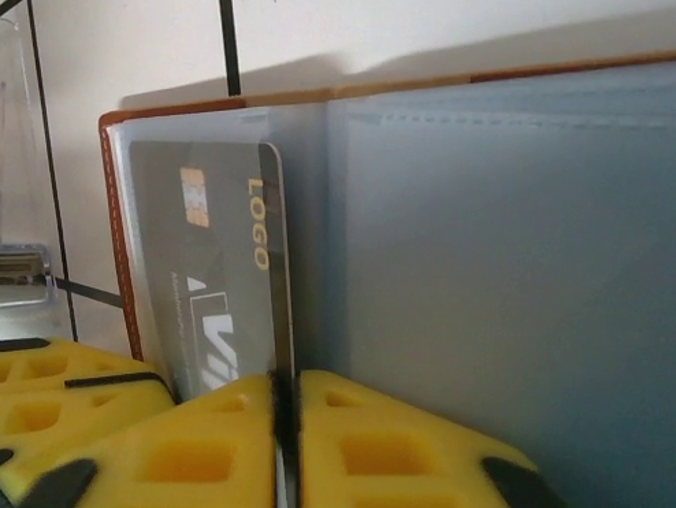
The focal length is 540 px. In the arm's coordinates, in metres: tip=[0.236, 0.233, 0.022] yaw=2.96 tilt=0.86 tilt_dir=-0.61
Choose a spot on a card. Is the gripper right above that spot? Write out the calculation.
Card: pixel (208, 267)
Where the gripper would land: (333, 381)
Offset right in the picture ≈ -0.024 m
Offset up in the picture ≈ 0.020 m
Picture right, in the arm's axes = (cos(yaw), sin(yaw)) = (cos(2.96), sin(2.96)) = (-0.984, 0.181)
Picture up, in the arm's axes = (-sin(yaw), cos(yaw)) = (-0.181, -0.984)
Move = offset right * picture right + offset up * picture up = -0.024 * (-0.984, 0.181) + 0.020 * (-0.181, -0.984) = (0.020, -0.024) m
New position = tip + move = (0.236, 0.233) + (0.020, -0.024) = (0.256, 0.209) m
Distance to move = sqrt(0.020^2 + (-0.024)^2) = 0.031 m
Lined up (within 0.02 m)? 0.031 >= 0.02, so no
